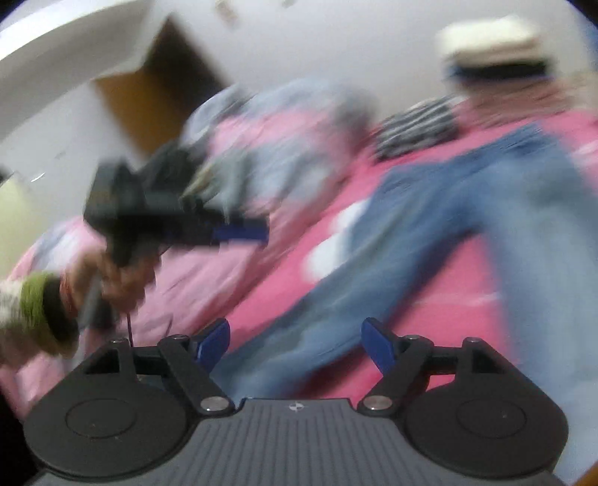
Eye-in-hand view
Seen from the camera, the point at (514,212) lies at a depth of 0.219 meters.
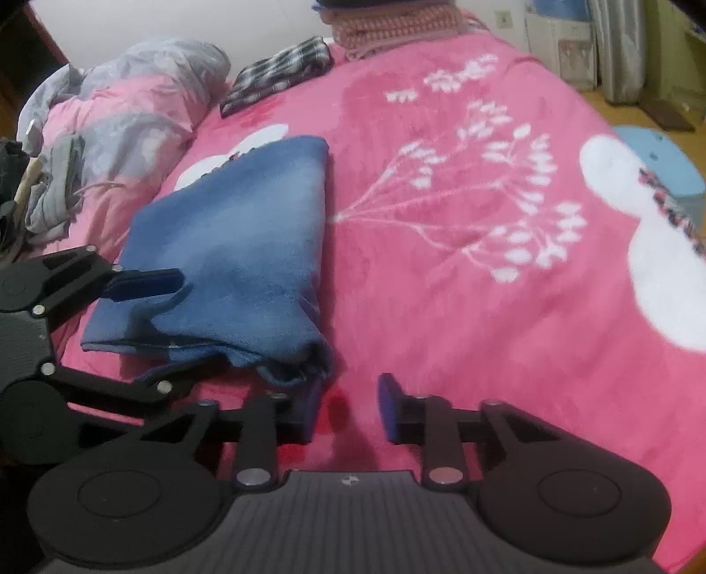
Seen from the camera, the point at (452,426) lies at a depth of 0.077 meters.
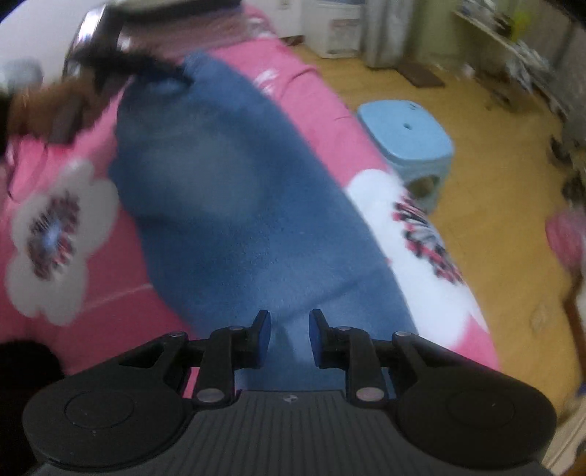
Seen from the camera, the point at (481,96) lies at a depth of 1.150 meters.
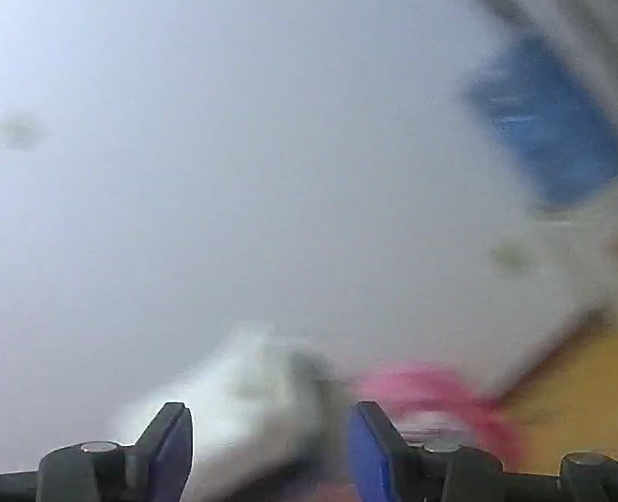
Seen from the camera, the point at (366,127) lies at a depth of 1.571 meters.
